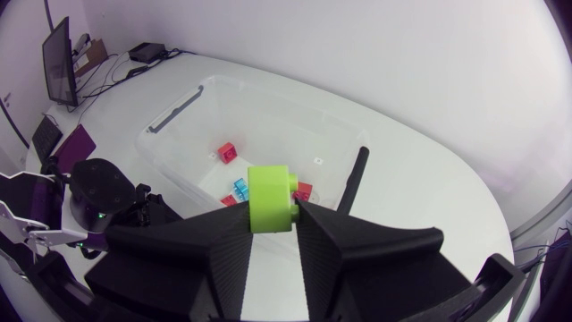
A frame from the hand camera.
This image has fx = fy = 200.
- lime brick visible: True.
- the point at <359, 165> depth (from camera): 21.3 centimetres.
